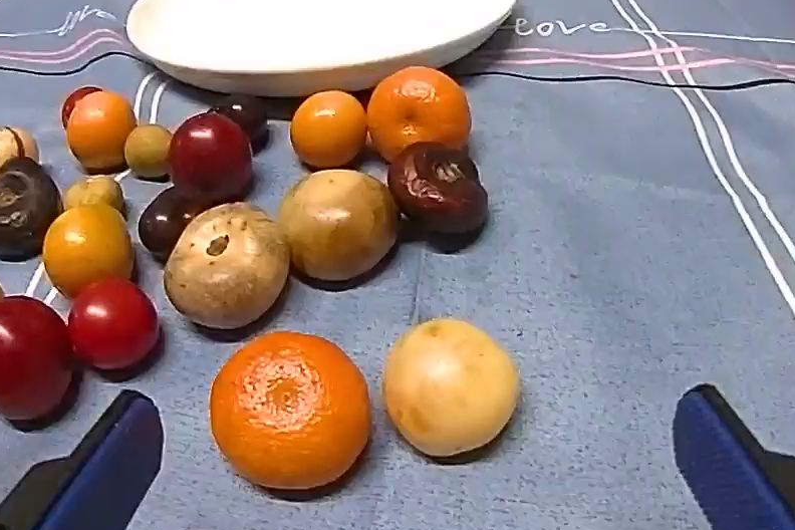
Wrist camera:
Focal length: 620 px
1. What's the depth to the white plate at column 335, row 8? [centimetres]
~41.9 centimetres
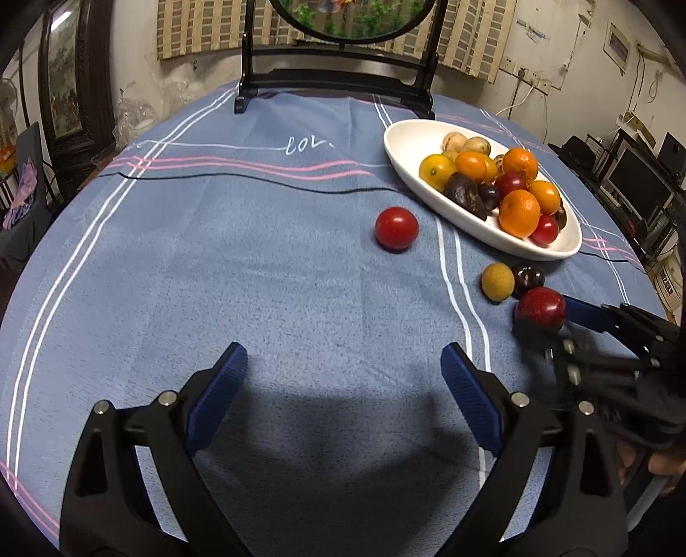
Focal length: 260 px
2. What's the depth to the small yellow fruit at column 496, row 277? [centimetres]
~16.1 centimetres
